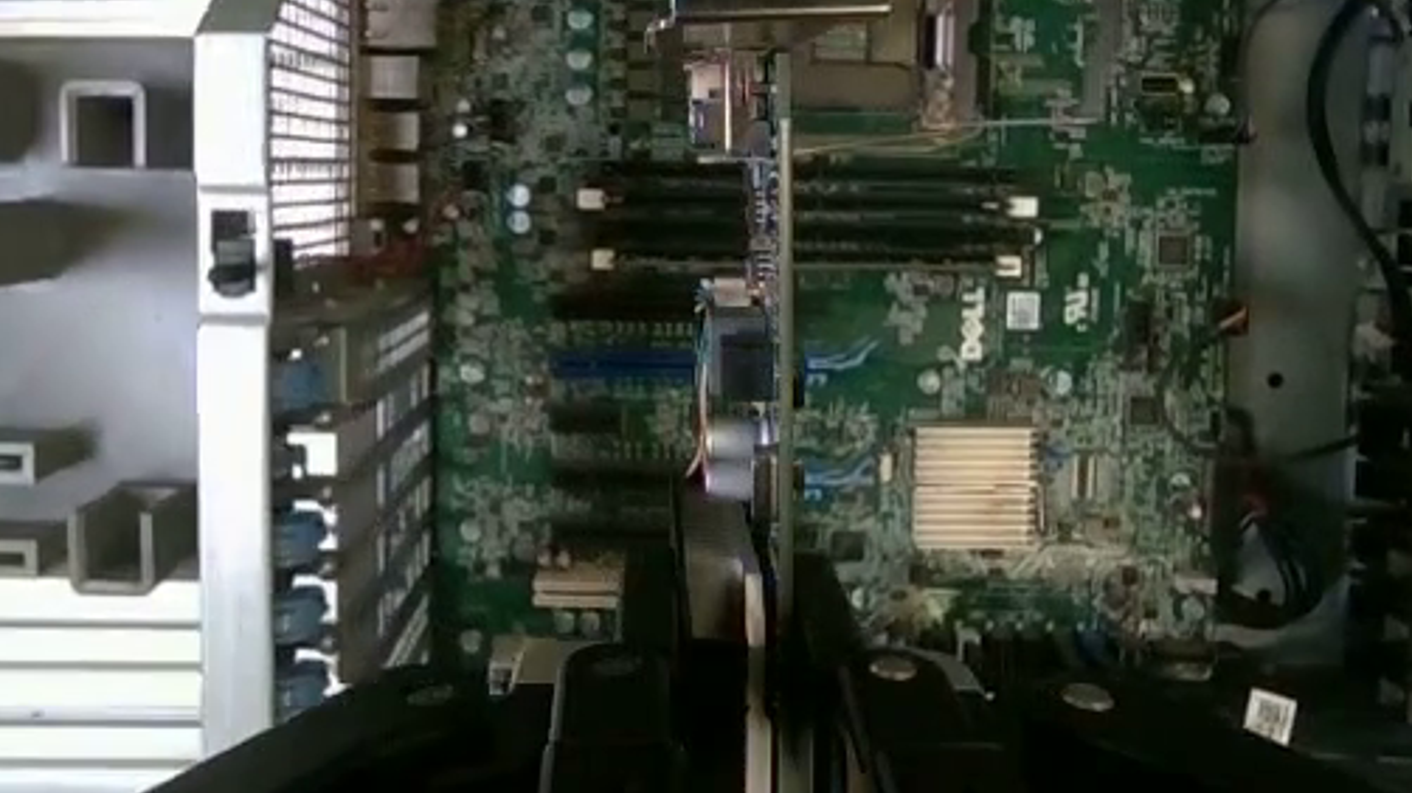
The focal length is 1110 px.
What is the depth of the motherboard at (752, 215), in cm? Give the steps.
True size ≈ 29.1 cm
Edge pixels: (405, 226), (1232, 202)
Apparent size = √((1232 − 405)² + (226 − 202)²) = 827 px
Distance from the camera = focal length × true size ÷ apparent size = 1110 × 29.1 ÷ 827 = 39.1 cm
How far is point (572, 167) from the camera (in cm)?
39.5
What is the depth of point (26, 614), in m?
0.430
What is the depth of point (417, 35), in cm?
36.4
